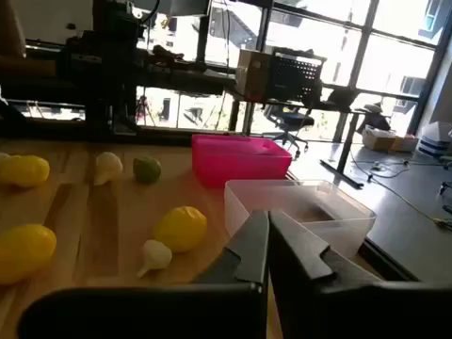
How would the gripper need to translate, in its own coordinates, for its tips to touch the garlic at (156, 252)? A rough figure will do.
left: 104 mm, then down: 143 mm, then forward: 182 mm
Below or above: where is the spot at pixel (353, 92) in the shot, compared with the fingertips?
above
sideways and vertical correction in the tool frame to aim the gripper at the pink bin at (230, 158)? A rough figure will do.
left: 34 mm, then down: 118 mm
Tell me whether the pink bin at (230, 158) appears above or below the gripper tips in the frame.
above
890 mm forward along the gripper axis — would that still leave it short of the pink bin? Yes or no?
no
